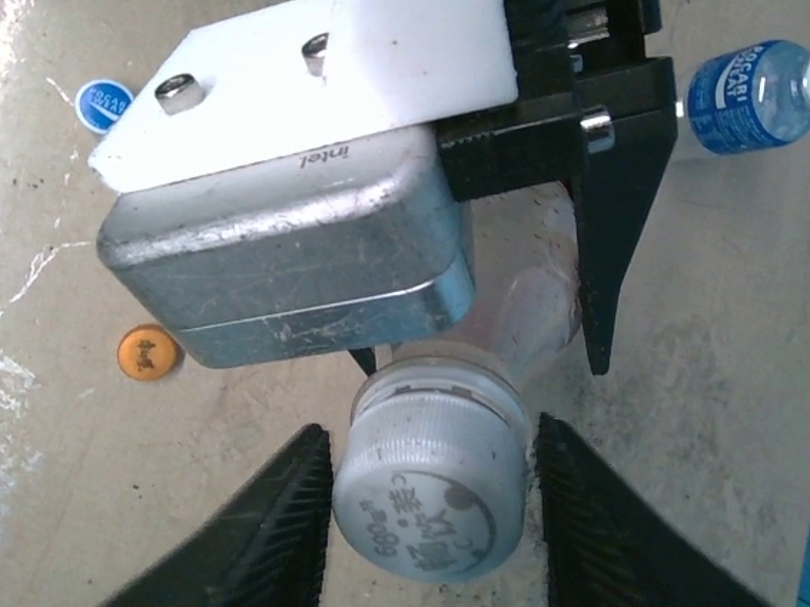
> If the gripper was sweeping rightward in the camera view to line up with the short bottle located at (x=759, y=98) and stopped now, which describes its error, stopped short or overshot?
stopped short
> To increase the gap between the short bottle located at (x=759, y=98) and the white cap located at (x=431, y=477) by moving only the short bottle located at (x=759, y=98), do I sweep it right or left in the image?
right
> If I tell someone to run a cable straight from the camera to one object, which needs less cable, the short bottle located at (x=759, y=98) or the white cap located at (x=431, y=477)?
the white cap
